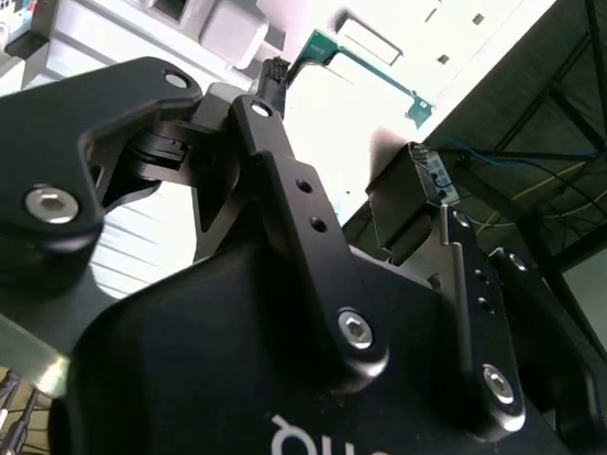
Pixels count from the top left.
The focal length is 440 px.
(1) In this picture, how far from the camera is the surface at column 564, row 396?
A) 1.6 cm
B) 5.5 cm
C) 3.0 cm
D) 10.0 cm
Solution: D)
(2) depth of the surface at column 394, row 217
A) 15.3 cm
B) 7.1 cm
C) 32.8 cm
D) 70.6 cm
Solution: A)
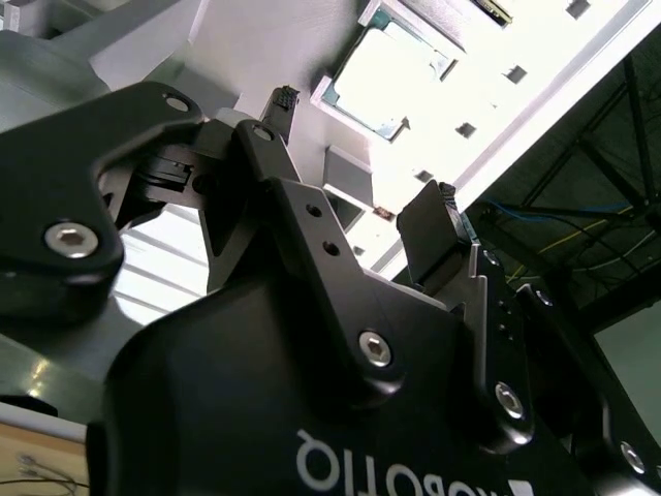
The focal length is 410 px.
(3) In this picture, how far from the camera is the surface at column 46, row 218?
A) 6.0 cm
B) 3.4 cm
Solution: A)
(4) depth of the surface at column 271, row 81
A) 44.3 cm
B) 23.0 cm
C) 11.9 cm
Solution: B)
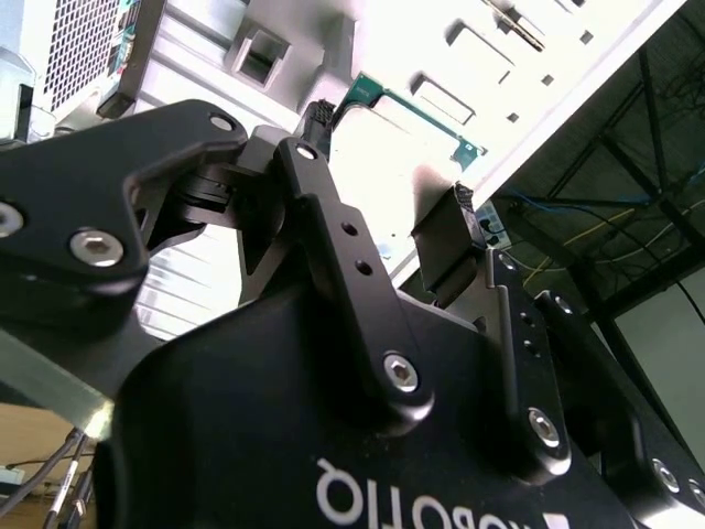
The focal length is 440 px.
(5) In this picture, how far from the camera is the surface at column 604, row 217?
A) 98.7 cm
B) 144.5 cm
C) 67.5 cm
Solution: B)
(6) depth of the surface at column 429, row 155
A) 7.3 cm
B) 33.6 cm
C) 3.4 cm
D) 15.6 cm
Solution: D)
